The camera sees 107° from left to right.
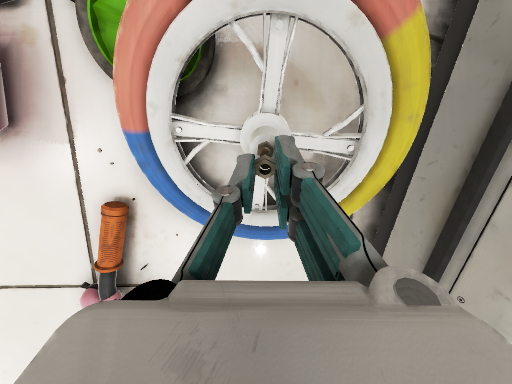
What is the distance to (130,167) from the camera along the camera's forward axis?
0.24 metres

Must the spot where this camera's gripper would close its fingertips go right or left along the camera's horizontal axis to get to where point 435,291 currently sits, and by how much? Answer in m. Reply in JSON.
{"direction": "right", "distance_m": 0.031}

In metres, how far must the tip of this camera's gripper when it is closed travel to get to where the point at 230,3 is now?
0.12

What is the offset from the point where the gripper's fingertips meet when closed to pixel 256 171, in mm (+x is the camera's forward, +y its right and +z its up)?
(9, -6, 4)

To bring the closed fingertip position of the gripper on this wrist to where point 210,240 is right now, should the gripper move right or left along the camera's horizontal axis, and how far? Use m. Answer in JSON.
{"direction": "left", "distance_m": 0.023}

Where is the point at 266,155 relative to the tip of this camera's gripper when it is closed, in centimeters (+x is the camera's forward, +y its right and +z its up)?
(0.9, 0.1, 1.6)

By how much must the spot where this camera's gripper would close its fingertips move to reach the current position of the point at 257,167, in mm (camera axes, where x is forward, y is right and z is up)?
(8, -5, 6)

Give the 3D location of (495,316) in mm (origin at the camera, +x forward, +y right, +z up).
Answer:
(148, 188, -98)

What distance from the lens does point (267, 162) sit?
13.5cm

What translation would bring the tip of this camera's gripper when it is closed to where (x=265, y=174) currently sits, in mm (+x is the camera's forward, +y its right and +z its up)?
(11, 1, 2)

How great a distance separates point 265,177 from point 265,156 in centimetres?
1.6

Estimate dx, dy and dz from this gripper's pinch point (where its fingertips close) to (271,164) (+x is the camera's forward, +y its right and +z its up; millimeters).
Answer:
(6, 5, 8)

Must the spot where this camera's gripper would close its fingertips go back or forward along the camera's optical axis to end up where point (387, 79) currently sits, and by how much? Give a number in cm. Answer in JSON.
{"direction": "forward", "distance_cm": 2.1}

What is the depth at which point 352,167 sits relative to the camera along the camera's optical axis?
0.20 metres

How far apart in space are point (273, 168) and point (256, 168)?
12 millimetres

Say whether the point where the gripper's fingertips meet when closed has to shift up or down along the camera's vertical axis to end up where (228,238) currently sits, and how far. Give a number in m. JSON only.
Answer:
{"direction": "down", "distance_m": 0.033}

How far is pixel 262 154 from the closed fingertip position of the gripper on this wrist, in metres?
0.03

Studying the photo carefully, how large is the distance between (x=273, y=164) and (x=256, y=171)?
0.045 ft

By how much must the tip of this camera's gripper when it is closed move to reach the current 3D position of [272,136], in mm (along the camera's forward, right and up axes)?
(34, 8, 37)

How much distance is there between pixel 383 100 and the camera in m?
0.16
